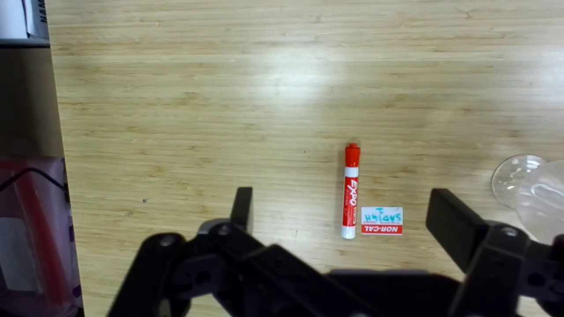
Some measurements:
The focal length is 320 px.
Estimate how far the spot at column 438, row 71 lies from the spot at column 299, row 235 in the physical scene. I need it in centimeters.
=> about 26.6 cm
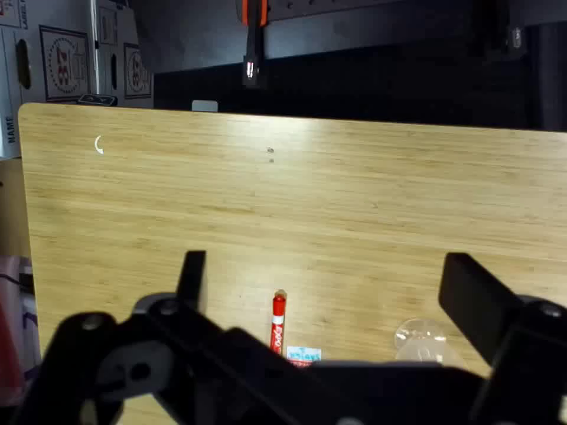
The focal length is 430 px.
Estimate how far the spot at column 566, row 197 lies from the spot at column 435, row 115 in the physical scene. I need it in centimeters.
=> about 73.7 cm
